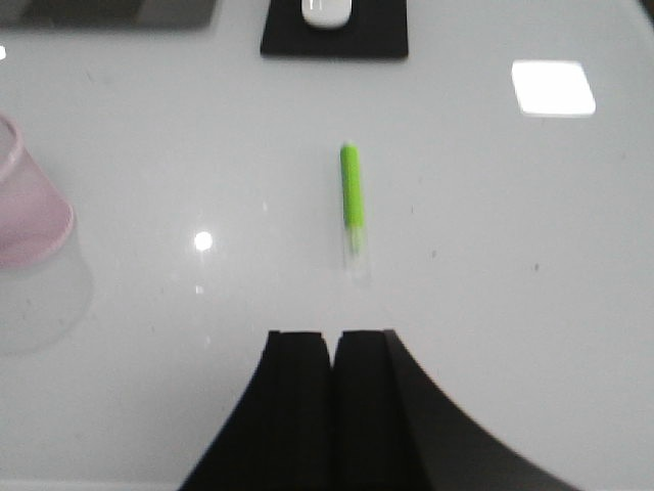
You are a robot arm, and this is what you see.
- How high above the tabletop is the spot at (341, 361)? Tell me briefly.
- Relative to the tabletop, the height of the spot at (341, 361) is 250 mm.
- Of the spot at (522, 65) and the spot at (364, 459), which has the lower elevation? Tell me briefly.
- The one that's lower is the spot at (522, 65).
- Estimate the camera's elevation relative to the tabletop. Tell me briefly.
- The camera is 353 mm above the tabletop.
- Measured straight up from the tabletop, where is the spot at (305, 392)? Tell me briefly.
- Relative to the tabletop, the height of the spot at (305, 392) is 259 mm.
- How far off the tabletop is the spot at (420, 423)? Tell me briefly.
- Measured up from the tabletop, the spot at (420, 423) is at 268 mm.
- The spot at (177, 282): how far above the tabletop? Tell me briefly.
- The spot at (177, 282) is 0 mm above the tabletop.
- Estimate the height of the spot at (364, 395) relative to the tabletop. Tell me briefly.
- Relative to the tabletop, the height of the spot at (364, 395) is 258 mm.
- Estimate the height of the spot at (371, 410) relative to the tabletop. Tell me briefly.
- The spot at (371, 410) is 260 mm above the tabletop.
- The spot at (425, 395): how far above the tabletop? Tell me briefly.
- Measured up from the tabletop, the spot at (425, 395) is at 262 mm.
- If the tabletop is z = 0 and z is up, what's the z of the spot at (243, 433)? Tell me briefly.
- Measured up from the tabletop, the spot at (243, 433) is at 267 mm.
